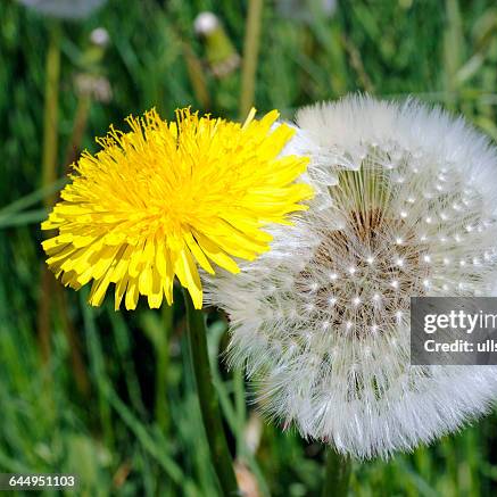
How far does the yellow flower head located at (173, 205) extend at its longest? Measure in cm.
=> 4.2 cm.
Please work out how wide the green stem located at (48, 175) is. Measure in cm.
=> 0.3 cm.
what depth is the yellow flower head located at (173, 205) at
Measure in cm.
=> 17.8 cm.
